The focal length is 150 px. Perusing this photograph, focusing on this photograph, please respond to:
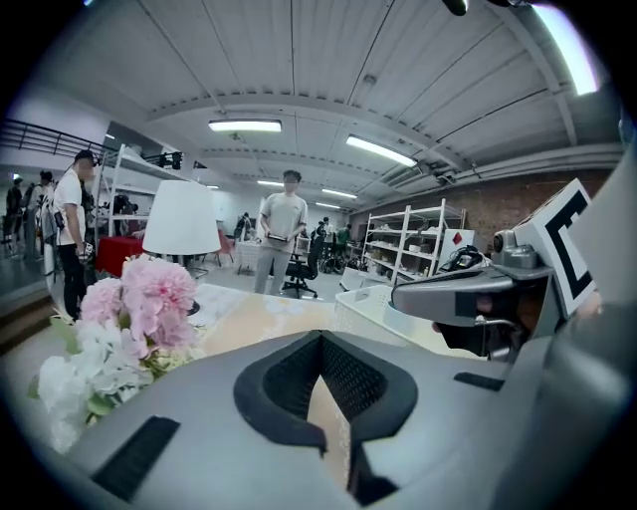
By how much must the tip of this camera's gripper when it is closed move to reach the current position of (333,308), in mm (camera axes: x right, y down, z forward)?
(55, 151, 477)

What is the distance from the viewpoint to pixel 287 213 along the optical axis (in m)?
1.569

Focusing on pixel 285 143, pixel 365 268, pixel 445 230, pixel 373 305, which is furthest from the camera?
pixel 365 268

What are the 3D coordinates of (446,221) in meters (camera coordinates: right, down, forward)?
(2.529, -0.713, 2.401)

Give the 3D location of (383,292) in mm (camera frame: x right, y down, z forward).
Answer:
(220, 117, 475)

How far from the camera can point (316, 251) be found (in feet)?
7.783

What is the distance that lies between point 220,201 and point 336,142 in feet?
15.718

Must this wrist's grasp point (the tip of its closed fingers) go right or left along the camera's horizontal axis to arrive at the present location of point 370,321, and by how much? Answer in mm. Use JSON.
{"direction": "right", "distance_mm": 90}

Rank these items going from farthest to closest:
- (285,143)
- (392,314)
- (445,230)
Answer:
(285,143) > (445,230) > (392,314)

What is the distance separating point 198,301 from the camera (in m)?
0.426

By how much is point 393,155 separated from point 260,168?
3998mm

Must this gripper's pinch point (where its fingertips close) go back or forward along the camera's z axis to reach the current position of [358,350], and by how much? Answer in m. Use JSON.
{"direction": "back", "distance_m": 0.035}

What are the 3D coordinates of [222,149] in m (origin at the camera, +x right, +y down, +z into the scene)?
(-2.535, -2.862, 3.085)

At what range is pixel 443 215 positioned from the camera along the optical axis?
1.965m

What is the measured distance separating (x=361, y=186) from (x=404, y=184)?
1.685m

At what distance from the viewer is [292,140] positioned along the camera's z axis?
8.791 ft

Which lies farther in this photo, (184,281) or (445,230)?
(445,230)

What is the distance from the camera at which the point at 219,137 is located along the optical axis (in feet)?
8.204

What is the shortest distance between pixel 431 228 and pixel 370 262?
242.6 cm

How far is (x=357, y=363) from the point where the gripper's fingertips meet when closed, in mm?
45

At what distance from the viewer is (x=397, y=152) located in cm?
188.1

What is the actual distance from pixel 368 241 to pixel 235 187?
529.2cm

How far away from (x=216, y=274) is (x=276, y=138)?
3.040 metres

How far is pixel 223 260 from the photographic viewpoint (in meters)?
3.453

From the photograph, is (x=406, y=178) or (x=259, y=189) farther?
(x=259, y=189)

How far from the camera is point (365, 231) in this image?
5.149 m
